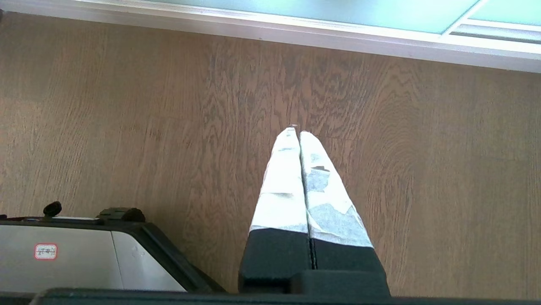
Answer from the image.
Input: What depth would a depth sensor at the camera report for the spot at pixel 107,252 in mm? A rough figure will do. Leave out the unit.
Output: 397
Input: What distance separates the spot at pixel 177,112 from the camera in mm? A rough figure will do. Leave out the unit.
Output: 682
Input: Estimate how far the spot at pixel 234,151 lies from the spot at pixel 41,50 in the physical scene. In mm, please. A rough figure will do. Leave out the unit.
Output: 575
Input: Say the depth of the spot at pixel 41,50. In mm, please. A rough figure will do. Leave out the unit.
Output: 704
